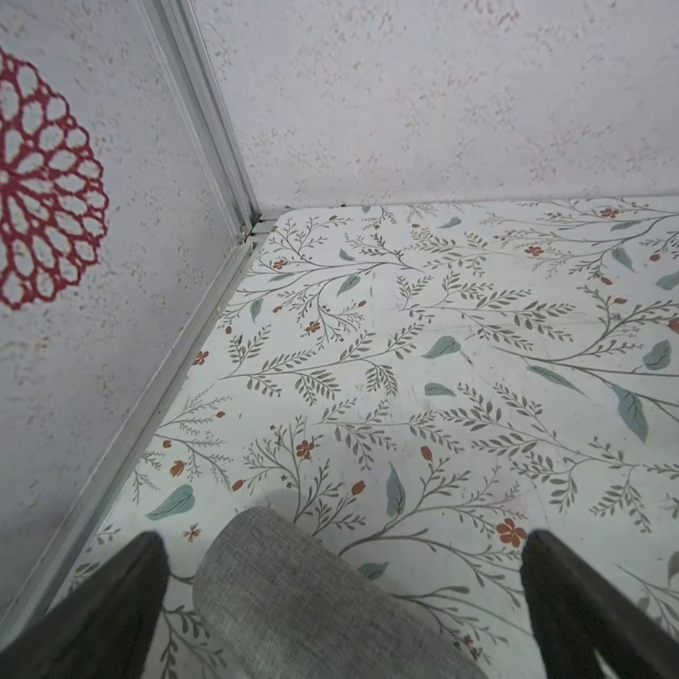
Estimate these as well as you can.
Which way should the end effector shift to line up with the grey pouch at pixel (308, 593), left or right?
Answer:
left
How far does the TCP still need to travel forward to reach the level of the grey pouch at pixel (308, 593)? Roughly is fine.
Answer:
0.05 m
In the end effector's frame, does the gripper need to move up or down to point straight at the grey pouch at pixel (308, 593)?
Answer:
down
